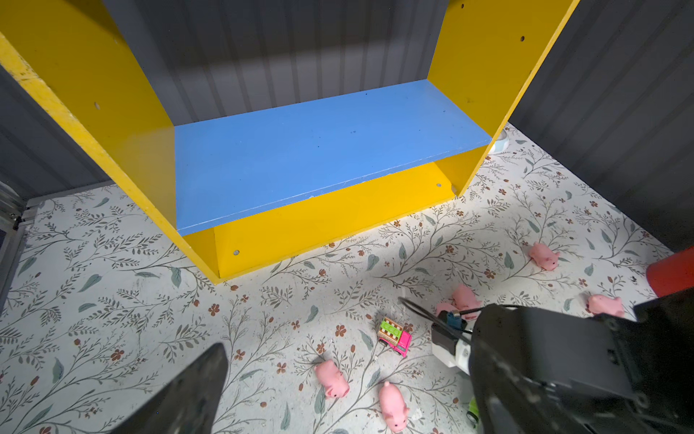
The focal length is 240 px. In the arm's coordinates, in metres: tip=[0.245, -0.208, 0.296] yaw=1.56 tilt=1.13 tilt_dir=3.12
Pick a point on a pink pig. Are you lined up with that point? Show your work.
Pink pig: pixel (329, 374)
Spot straight below the gripper: (337, 403)
Error right in the image ≈ -0.012 m
Error up in the image ≈ 0.028 m
Image right, in the arm's axes = (cos(yaw), sin(yaw)) = (cos(1.56), sin(1.56)) = (0.011, 1.000)
Image up, in the arm's axes = (-sin(yaw), cos(yaw)) = (-1.000, 0.011)
Move = error right × image right + error up × image up = -0.012 × (0.011, 1.000) + 0.028 × (-1.000, 0.011) = (-0.028, -0.012) m
Goal = tip + move = (0.245, -0.208) + (-0.028, -0.012) = (0.217, -0.220) m
Distance to move = √((-0.028)² + (-0.012)²) = 0.030 m
Lined up (within 0.02 m)? 0.030 ≥ 0.02, so no
